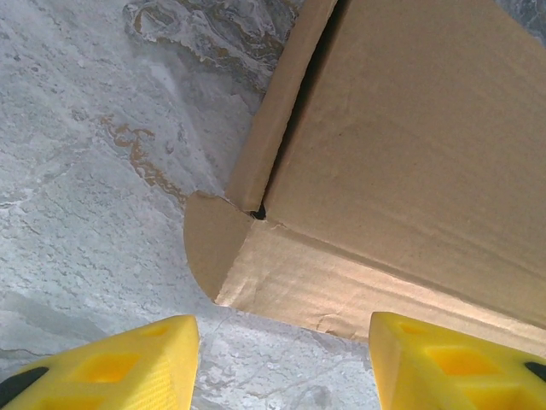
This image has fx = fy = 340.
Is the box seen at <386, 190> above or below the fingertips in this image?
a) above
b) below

a

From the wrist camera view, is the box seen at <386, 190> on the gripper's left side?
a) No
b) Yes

a

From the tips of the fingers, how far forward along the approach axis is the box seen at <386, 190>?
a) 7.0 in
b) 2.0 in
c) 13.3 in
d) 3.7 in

d

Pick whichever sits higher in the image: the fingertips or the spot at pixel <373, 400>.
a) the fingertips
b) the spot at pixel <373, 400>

a

